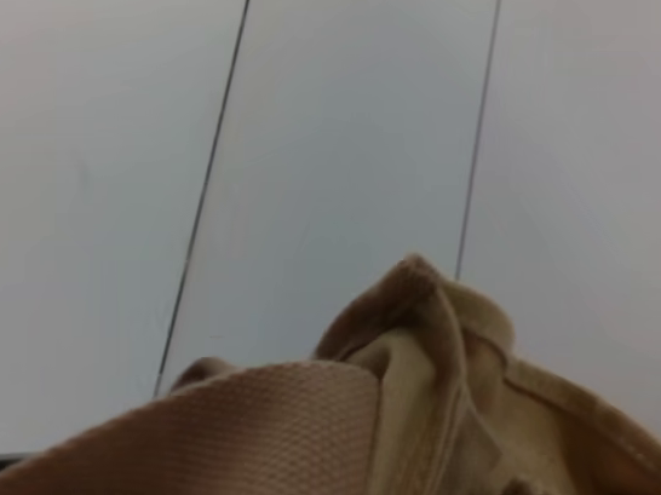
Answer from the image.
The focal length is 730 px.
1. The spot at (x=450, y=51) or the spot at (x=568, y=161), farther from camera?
spot at (x=450, y=51)
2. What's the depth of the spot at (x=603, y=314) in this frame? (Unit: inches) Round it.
22
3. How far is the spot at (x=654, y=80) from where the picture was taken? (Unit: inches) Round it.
23
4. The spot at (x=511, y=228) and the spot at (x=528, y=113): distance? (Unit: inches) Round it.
4
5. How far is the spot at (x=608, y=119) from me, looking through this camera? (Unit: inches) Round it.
23
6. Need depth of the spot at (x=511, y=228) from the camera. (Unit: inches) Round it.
25
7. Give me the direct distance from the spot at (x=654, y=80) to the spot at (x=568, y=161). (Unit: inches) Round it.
3
